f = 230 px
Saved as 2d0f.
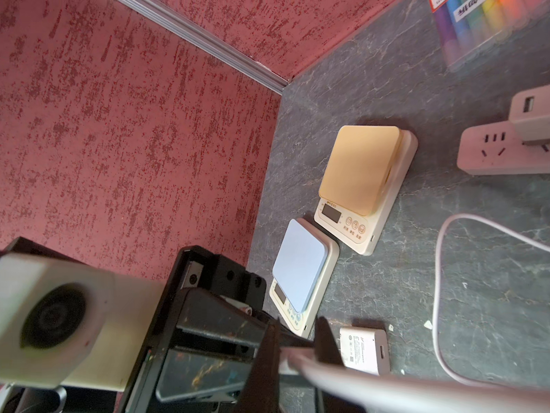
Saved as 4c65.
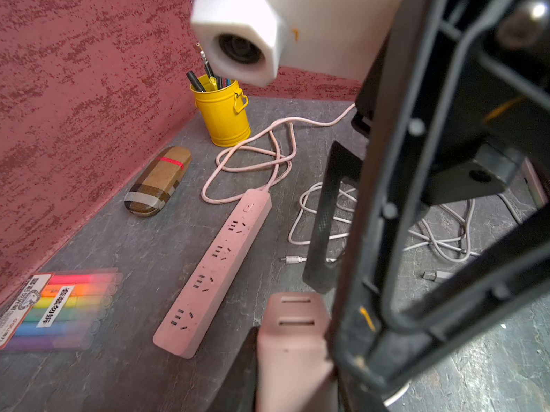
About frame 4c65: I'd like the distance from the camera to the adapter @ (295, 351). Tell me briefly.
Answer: The adapter @ (295, 351) sits 7.1 centimeters from the camera.
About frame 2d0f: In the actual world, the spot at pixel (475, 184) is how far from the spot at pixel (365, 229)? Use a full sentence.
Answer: As the crow flies, the spot at pixel (475, 184) to the spot at pixel (365, 229) is 13.7 centimeters.
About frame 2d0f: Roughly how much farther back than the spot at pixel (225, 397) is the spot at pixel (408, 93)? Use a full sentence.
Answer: The camera's distance to the spot at pixel (408, 93) is greater than its distance to the spot at pixel (225, 397) by 22.4 centimeters.
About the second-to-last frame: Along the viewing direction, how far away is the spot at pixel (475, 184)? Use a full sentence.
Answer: The camera sees the spot at pixel (475, 184) at a depth of 24.0 centimeters.
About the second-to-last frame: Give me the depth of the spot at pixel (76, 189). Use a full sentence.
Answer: The z-distance from the camera to the spot at pixel (76, 189) is 54.6 centimeters.
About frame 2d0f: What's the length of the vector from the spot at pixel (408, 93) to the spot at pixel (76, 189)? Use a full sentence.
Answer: In the real scene, the spot at pixel (408, 93) and the spot at pixel (76, 189) are separated by 68.9 centimeters, point to point.
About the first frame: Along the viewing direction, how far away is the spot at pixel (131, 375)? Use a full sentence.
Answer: The spot at pixel (131, 375) appears at a camera distance of 12.7 centimeters.
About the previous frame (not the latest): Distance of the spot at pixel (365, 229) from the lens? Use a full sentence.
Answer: Relative to the camera, the spot at pixel (365, 229) sits at a depth of 33.1 centimeters.
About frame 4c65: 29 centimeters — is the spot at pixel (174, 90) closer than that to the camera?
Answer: no
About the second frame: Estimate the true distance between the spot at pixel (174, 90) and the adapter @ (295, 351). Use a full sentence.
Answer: A string stretched from the spot at pixel (174, 90) to the adapter @ (295, 351) would measure 67.2 centimeters.
